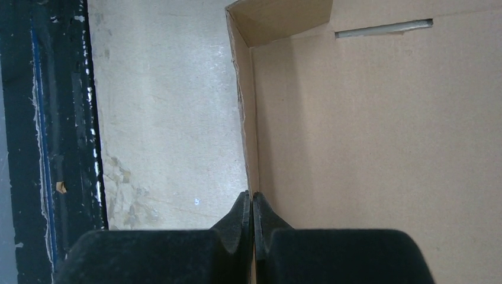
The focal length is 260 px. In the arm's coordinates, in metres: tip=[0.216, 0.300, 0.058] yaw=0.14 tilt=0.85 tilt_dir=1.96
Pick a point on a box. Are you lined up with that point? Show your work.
Box: at (372, 109)
Going straight down, the gripper lands at: (269, 180)
Offset right in the image: about 0.072 m
Offset up in the image: about 0.050 m
Image right, in the arm's axes = (cos(yaw), sin(yaw)) = (cos(0.14), sin(0.14)) = (0.990, 0.140)
Image up, in the arm's axes = (-sin(yaw), cos(yaw)) = (-0.140, 0.990)
Move = offset right * image right + offset up * image up = 0.072 * (0.990, 0.140) + 0.050 * (-0.140, 0.990) = (0.064, 0.060) m
Goal = tip + move = (0.216, 0.300) + (0.064, 0.060) = (0.280, 0.360) m
Distance to move = sqrt(0.064^2 + 0.060^2) = 0.088 m
Lined up (within 0.02 m)? 0.088 >= 0.02, so no
